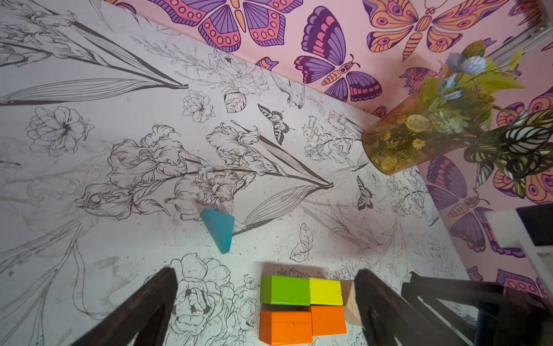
Input: Before grasping the green block seen at 283,290, what lateral and vertical alignment move is needed?
1: right by 2.0 cm; down by 15.2 cm 2: right by 2.0 cm; up by 15.2 cm
Output: 1
Input: How far forward is the green block seen at 283,290, measured from the fingertips along where the gripper points?
1: 9.3 cm 2: 4.9 cm
Output: 1
Input: I'm trying to aim at the yellow block seen at 325,290 — tell me the sideways and up/down shift.
1: right by 8.3 cm; up by 18.0 cm 2: left by 8.3 cm; up by 18.0 cm 3: right by 8.3 cm; down by 18.0 cm 4: left by 8.3 cm; down by 18.0 cm
Output: 3
